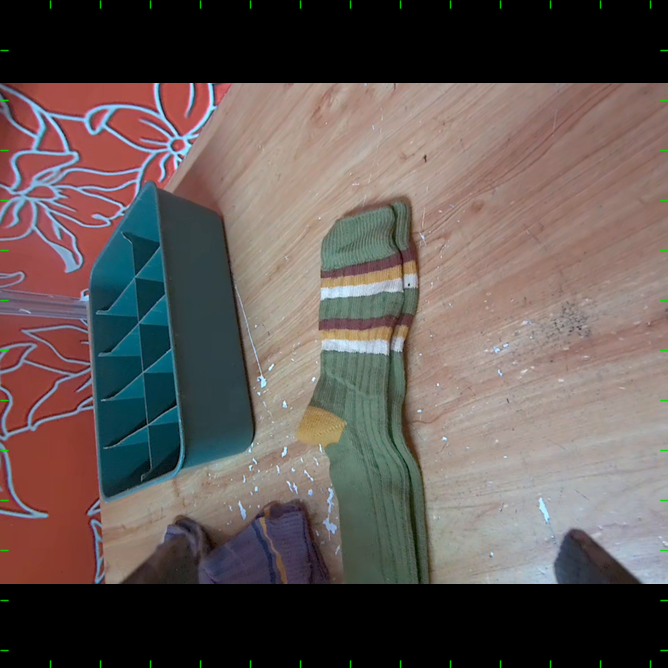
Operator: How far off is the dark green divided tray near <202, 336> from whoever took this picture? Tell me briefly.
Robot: 419 mm or so.
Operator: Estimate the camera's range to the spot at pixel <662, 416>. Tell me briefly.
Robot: 176 mm or so.
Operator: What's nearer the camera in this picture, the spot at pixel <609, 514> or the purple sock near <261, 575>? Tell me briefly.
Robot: Should be the spot at pixel <609, 514>.
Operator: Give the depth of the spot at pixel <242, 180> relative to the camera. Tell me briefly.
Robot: Maybe 480 mm.
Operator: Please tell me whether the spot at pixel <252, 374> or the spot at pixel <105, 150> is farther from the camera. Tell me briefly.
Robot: I'd go with the spot at pixel <105, 150>.
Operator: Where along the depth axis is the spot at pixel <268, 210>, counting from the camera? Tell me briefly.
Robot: The depth is 438 mm.
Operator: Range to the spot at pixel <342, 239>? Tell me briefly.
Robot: Approximately 333 mm.
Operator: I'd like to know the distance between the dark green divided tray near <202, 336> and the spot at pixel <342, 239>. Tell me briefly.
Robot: Somewhere around 186 mm.
